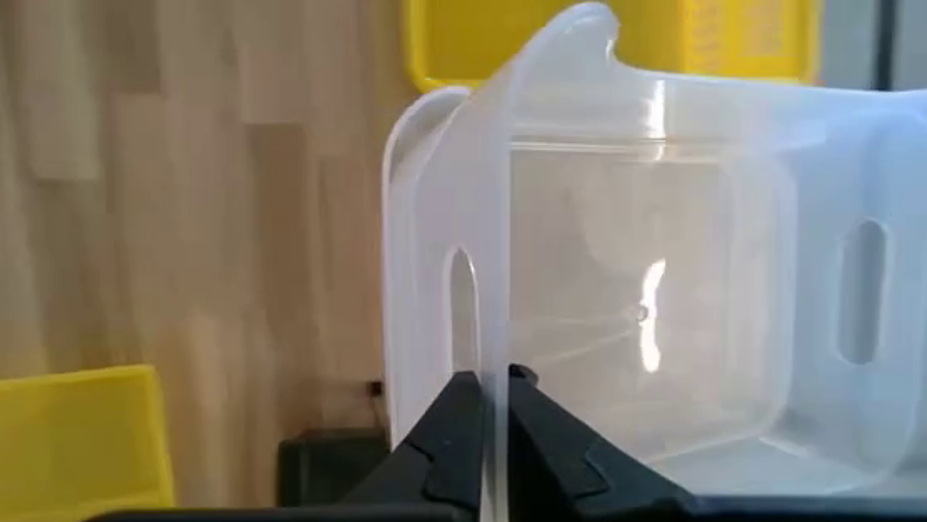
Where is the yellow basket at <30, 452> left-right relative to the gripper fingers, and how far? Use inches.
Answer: 10.6 inches left.
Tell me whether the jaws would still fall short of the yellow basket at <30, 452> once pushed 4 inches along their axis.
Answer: Yep.
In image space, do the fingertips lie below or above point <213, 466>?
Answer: Above.
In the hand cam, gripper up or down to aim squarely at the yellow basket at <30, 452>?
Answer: Down.
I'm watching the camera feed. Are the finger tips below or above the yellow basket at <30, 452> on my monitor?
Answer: Above.
